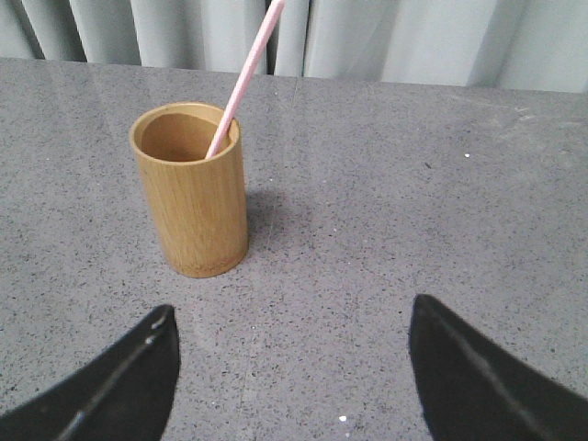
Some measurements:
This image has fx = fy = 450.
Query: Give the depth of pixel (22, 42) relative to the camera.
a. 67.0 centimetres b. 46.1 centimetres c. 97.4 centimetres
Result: a.
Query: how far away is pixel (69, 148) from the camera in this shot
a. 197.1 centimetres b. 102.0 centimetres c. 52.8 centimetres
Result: c.
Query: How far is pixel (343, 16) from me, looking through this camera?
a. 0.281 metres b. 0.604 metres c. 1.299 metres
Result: b.
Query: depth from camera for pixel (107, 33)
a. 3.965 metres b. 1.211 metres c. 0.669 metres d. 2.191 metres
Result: c.
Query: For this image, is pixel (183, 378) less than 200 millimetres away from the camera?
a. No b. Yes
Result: a.
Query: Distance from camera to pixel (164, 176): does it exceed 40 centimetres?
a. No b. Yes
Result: a.
